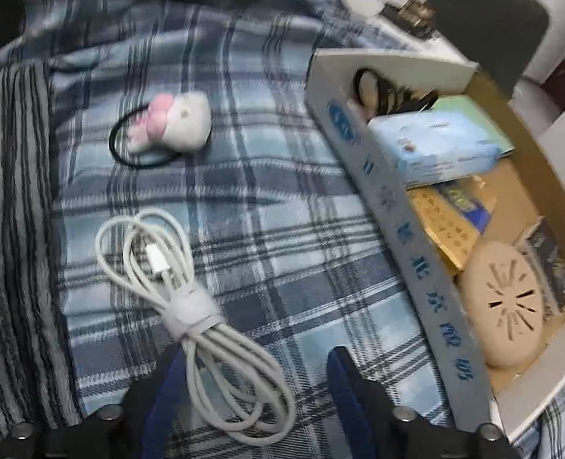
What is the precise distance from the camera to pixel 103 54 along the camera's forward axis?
0.195m

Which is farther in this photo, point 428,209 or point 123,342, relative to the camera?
point 428,209

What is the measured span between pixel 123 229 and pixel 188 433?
104mm

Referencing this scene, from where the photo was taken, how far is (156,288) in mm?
135

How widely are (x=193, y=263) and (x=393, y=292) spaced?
10.5 cm

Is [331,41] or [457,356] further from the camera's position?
[331,41]

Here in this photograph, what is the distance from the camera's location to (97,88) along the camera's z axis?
0.177 metres

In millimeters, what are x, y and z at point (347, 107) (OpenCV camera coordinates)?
(37, -68, 162)

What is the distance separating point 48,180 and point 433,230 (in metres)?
0.208

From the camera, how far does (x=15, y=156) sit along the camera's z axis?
125 mm

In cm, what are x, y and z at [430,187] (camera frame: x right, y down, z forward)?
(8.6, -2.6, 16.7)

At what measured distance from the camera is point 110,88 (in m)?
0.185

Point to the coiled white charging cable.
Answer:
[187,324]

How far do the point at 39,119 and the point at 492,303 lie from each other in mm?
288

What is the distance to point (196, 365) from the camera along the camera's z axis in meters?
0.122

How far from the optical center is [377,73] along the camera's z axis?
7.46 inches

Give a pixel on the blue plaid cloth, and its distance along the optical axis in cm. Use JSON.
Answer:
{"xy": [285, 217], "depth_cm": 16.3}

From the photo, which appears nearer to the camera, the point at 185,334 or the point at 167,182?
the point at 185,334

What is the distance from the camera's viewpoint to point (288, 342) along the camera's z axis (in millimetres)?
137
